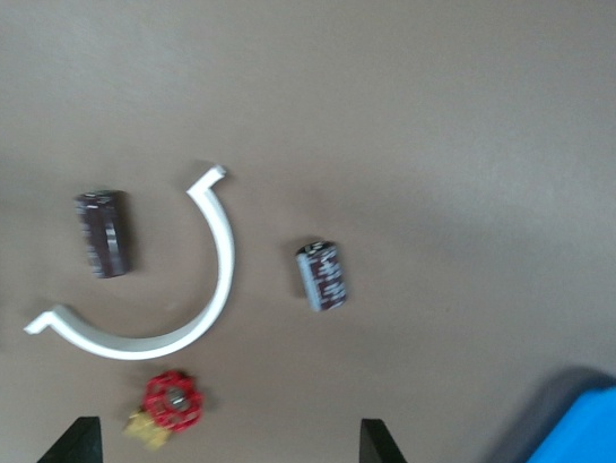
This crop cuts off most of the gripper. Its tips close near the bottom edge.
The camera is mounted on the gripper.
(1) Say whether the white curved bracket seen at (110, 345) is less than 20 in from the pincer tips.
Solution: yes
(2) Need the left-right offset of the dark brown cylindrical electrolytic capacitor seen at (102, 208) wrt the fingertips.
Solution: Around 10.2 cm left.
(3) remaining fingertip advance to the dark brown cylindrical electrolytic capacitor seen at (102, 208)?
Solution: Close to 15.8 cm.
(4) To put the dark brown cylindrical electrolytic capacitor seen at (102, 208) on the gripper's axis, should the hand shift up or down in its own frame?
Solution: The gripper should go up.
